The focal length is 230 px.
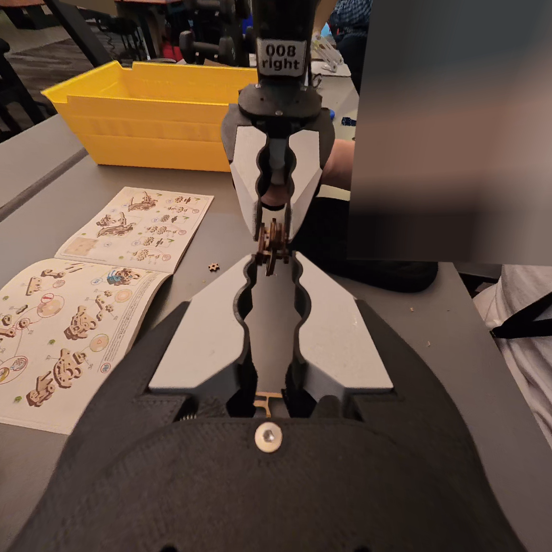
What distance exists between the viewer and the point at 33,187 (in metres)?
0.35

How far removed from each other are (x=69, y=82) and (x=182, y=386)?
20.11 inches

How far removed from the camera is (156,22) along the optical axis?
3.06 m

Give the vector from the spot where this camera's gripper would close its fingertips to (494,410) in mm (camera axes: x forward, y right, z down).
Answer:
(32, 175, 122)

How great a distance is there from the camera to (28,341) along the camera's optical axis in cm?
19.6

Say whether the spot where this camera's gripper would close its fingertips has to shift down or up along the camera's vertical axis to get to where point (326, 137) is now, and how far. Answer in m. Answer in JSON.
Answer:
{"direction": "up", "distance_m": 0.099}

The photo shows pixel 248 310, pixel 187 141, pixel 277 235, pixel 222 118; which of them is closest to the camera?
pixel 248 310

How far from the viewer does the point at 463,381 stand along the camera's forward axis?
199 millimetres

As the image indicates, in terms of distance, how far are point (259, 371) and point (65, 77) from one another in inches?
188.29

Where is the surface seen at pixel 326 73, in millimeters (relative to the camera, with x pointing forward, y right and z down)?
(970, 211, -848)

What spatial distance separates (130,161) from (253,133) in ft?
1.03

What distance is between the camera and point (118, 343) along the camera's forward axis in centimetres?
19.7

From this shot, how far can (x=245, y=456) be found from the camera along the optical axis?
4.7 centimetres

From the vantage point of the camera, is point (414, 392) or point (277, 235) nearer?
point (414, 392)

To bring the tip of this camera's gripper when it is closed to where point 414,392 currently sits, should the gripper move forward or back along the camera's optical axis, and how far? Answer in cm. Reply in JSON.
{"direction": "back", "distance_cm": 9.0}

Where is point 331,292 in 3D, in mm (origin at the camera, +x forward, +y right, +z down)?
(99, 24, 7)

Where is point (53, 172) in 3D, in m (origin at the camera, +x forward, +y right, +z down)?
(0.379, -0.364, -0.168)

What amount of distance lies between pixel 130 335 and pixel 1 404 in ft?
0.31

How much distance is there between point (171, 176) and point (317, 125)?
0.934 feet

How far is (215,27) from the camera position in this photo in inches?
30.32

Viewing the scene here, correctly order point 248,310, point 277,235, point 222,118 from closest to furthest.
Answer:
point 248,310 → point 277,235 → point 222,118

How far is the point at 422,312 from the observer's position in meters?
0.24

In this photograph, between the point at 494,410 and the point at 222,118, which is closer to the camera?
the point at 494,410

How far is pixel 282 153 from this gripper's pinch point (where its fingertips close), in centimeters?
12.0

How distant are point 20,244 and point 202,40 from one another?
0.93 m

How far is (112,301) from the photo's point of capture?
0.22 m
